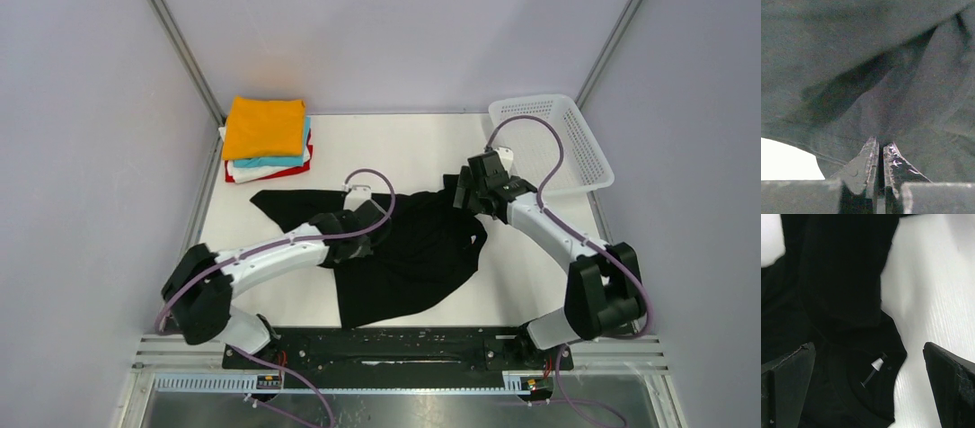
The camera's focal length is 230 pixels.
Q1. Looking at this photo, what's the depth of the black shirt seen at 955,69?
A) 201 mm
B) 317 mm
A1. A

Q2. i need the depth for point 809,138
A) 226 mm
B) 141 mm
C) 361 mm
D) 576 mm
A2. A

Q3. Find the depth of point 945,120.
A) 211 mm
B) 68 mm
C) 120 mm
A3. A

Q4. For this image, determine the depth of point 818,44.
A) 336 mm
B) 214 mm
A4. B

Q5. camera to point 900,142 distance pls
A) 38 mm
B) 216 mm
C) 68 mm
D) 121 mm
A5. B

